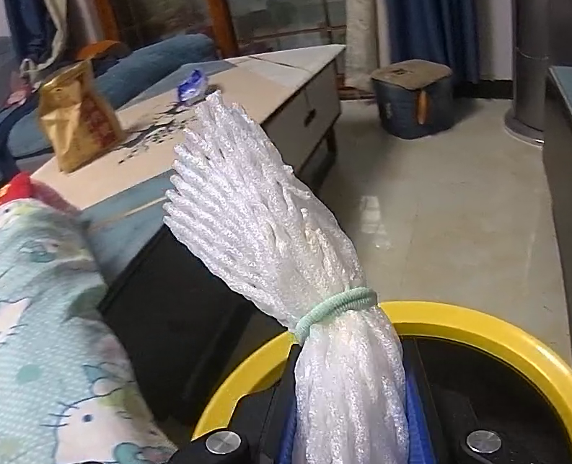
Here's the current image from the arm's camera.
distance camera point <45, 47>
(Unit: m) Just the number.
2.25
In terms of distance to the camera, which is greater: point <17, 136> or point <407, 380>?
point <17, 136>
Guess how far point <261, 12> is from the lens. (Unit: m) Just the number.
2.29
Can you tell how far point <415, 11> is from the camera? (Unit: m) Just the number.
1.66
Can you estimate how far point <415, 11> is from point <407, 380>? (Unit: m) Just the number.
1.91
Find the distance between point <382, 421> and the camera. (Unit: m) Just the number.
0.09
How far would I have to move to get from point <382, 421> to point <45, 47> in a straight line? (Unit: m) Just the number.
2.88
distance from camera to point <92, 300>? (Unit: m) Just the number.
0.40
